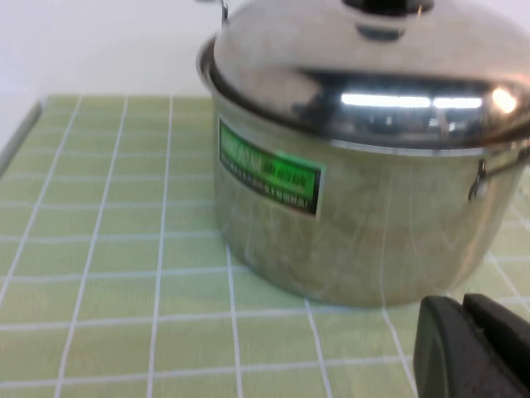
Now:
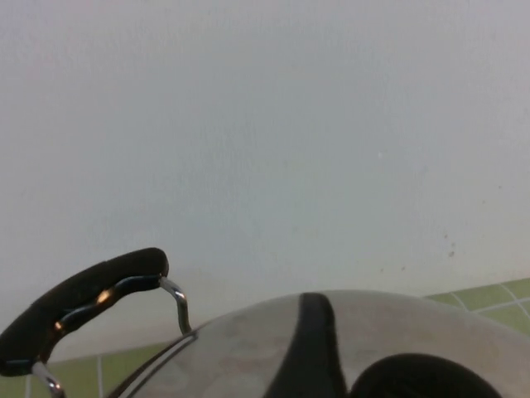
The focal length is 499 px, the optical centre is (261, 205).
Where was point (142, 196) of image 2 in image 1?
out of view
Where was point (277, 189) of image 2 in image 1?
out of view
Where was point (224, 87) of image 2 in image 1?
out of view
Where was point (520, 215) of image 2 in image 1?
out of view
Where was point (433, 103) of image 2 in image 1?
out of view
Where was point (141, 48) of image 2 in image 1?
out of view
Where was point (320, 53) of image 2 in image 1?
out of view
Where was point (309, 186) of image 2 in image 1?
out of view
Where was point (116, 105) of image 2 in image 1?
out of view
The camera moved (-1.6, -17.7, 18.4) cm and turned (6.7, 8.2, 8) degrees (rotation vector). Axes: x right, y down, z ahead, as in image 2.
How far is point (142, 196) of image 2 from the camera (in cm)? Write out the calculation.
Match in image 1: out of view, so can't triangulate
Depth ≈ 35.4 cm
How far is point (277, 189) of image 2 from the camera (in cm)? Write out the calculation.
Match in image 1: out of view, so can't triangulate
Depth ≈ 37.4 cm
